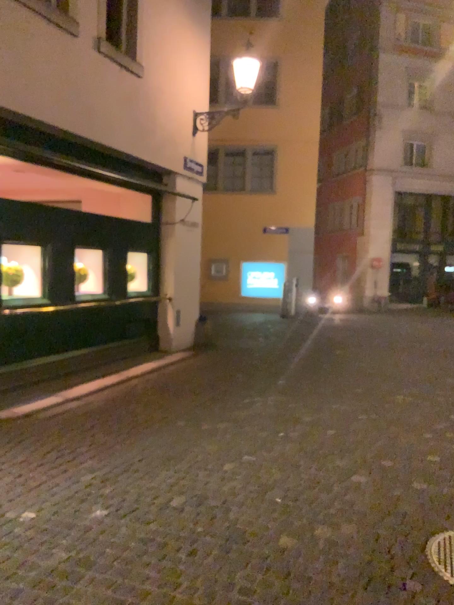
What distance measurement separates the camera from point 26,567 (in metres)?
2.59

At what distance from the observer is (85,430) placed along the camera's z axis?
4.70m

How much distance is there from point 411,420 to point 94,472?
3.00 metres

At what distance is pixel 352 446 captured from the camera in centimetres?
428

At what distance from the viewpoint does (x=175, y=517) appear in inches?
121

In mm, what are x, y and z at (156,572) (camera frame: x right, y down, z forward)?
(-347, 1368, 2527)

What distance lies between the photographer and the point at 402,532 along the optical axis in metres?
2.97

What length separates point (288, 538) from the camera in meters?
2.84

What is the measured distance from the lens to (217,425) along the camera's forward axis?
16.0 feet

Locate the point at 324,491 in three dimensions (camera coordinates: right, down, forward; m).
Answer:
(0.66, 1.32, 3.44)

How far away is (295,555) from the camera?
8.82ft

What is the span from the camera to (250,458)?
4.02m

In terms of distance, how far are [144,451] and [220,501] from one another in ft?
3.64

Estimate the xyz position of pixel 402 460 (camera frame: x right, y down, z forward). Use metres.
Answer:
(1.38, 1.29, 4.00)
